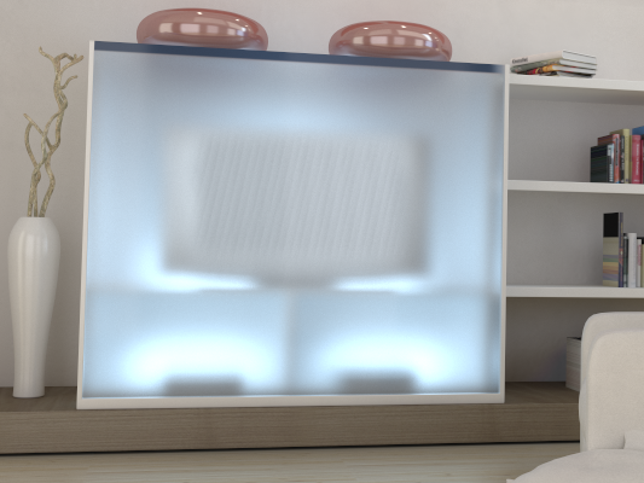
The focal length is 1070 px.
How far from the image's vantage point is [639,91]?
15.4 feet

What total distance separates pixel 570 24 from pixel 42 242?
2642 mm

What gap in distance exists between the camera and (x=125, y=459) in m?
4.04

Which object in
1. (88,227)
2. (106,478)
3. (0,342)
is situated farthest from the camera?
(0,342)

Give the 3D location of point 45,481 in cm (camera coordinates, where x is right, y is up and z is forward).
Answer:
(-90, -79, 368)

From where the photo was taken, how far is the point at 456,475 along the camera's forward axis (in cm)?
376

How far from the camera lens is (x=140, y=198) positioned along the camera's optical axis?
4.18 m

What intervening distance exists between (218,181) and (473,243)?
105 cm

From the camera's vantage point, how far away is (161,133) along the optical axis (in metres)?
4.19

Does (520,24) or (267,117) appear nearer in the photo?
(267,117)

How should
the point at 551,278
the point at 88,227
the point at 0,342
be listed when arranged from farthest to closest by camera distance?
1. the point at 551,278
2. the point at 0,342
3. the point at 88,227

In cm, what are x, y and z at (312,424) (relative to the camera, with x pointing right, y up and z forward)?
(-3, -71, 423)

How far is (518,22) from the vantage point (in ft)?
16.6

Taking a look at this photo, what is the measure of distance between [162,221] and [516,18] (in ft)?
6.69

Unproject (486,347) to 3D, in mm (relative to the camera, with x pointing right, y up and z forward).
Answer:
(671, -432, 4354)

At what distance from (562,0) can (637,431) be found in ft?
9.12

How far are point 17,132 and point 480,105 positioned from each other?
2012 millimetres

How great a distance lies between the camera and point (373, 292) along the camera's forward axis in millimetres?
4295

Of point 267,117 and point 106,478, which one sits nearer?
point 106,478

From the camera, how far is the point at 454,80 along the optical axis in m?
4.34

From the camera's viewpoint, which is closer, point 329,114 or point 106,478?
point 106,478

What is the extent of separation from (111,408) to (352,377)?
92 cm

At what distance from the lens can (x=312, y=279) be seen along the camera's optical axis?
426 centimetres
